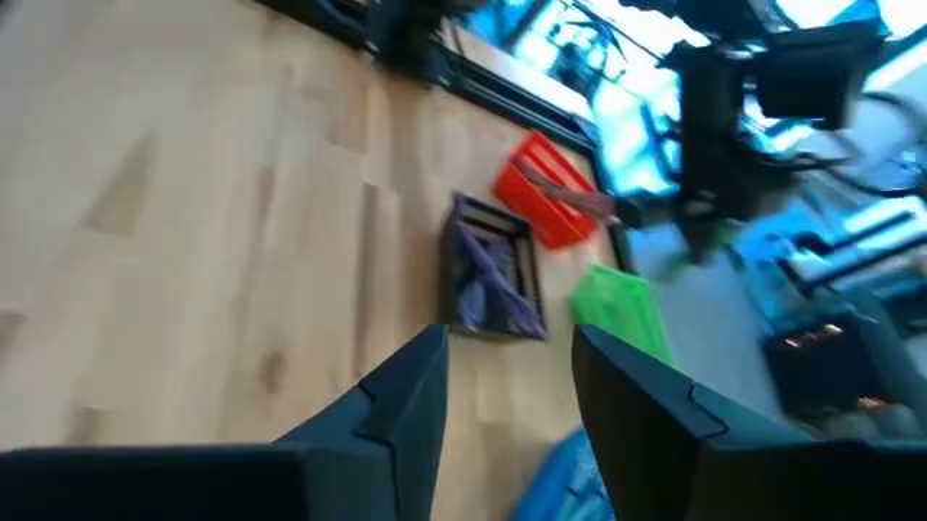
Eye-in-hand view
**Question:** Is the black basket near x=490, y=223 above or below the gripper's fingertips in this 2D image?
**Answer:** above

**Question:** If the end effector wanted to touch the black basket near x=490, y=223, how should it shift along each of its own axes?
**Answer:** right 0.4 in / down 3.8 in / forward 17.2 in

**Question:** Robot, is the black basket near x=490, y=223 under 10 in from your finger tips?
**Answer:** no

